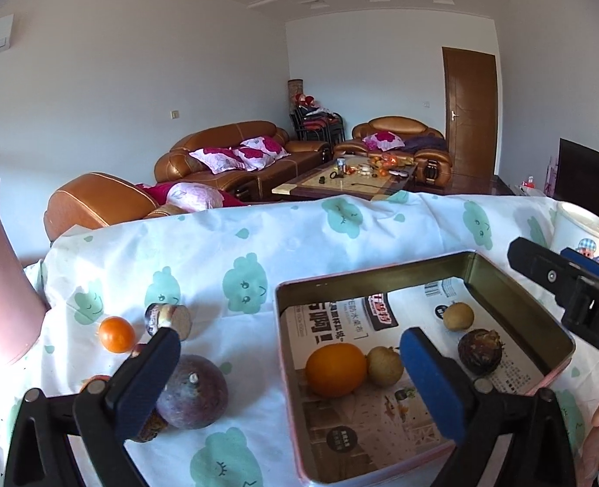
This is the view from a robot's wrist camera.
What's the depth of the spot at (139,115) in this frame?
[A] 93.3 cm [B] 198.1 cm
[B] 198.1 cm
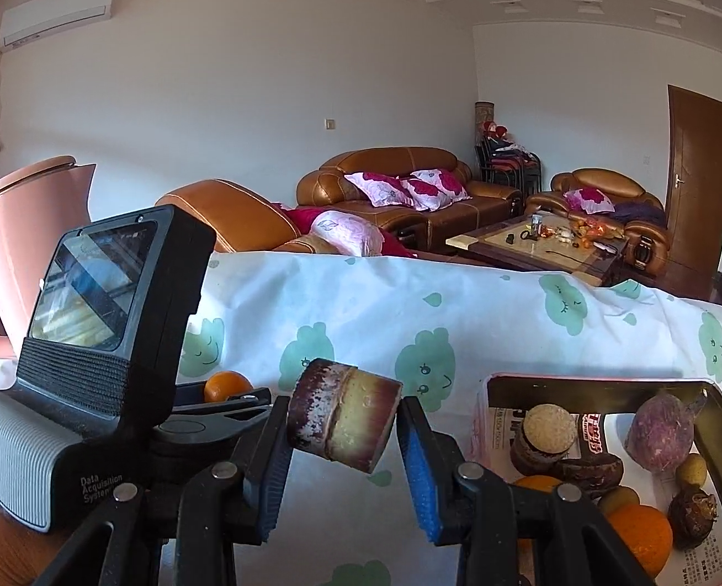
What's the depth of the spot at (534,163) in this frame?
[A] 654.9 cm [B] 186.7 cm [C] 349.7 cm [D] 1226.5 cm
[C] 349.7 cm
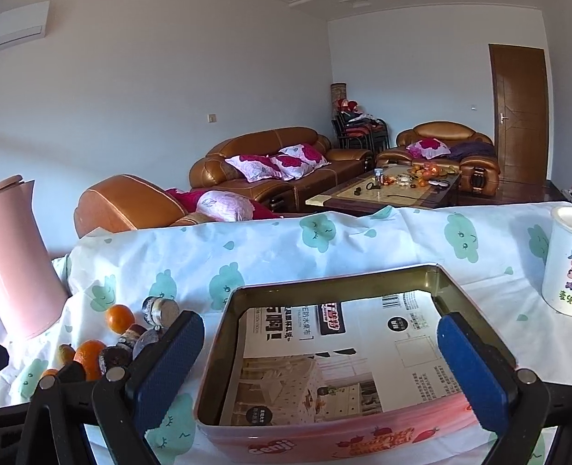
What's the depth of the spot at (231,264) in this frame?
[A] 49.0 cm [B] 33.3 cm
[B] 33.3 cm
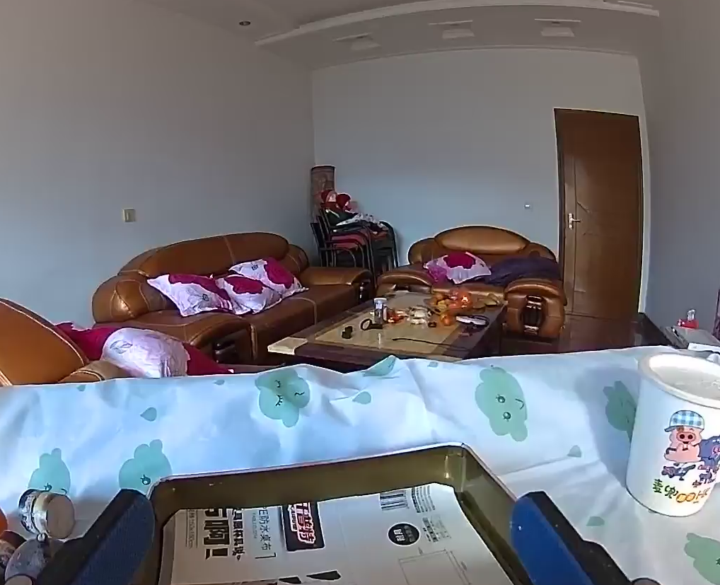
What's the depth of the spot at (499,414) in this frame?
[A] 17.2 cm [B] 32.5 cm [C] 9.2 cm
[B] 32.5 cm
